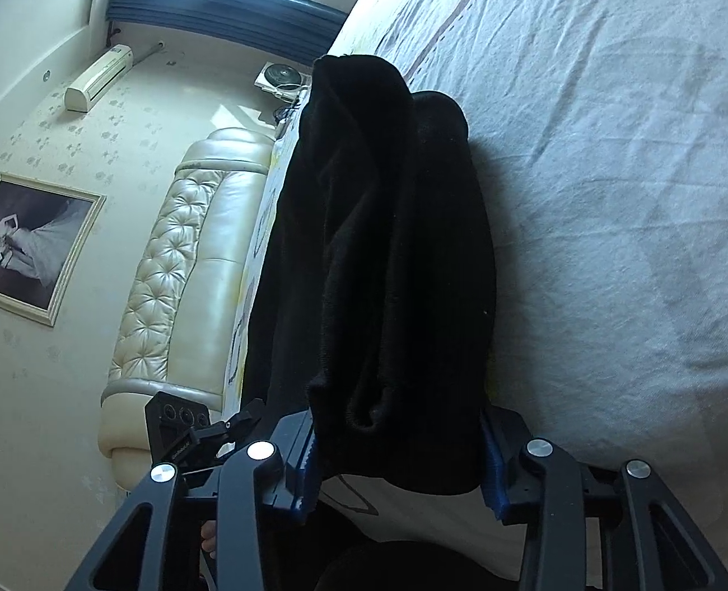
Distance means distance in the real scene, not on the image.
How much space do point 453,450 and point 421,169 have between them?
0.294 feet

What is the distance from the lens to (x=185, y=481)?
2.72 inches

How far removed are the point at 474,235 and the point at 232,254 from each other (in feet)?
4.984

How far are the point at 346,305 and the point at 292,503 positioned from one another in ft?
0.179

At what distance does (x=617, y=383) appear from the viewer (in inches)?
2.53

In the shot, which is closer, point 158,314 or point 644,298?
point 644,298

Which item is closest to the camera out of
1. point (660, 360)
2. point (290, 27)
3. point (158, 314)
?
point (660, 360)

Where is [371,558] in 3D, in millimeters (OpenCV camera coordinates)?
(-1, 184, 189)

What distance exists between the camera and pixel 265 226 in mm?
1180

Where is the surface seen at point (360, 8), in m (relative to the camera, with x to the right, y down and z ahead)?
(-0.045, -0.962, 0.849)

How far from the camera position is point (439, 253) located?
0.334ft

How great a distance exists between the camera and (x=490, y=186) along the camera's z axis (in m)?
0.126

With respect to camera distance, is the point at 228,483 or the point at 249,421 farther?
the point at 249,421

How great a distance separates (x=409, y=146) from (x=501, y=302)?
0.199 feet

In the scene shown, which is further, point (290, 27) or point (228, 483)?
point (290, 27)

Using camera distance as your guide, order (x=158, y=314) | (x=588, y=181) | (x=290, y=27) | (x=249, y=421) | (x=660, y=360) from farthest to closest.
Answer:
(x=290, y=27)
(x=158, y=314)
(x=249, y=421)
(x=588, y=181)
(x=660, y=360)

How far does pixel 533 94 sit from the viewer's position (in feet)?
0.355

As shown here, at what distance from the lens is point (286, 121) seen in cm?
187.2

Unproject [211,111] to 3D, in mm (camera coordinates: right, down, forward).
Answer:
(-1232, -1421, 2215)

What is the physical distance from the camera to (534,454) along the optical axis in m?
0.068

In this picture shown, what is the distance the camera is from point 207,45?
2.245m

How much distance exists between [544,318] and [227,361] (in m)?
1.343

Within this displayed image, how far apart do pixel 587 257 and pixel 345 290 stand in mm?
69
